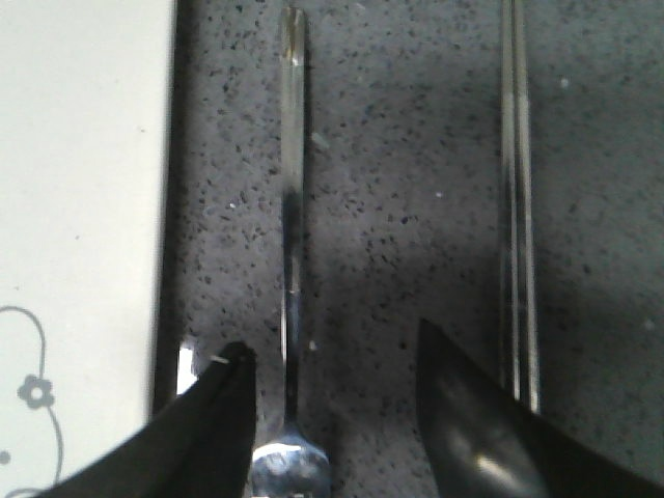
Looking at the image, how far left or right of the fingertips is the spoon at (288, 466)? Left 1.6 cm.
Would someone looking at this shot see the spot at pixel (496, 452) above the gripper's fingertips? No.
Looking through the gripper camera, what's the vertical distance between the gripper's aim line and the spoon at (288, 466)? Down 5.6 cm.
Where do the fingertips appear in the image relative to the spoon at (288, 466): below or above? Above.
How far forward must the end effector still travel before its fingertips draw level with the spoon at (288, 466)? 3.1 cm.
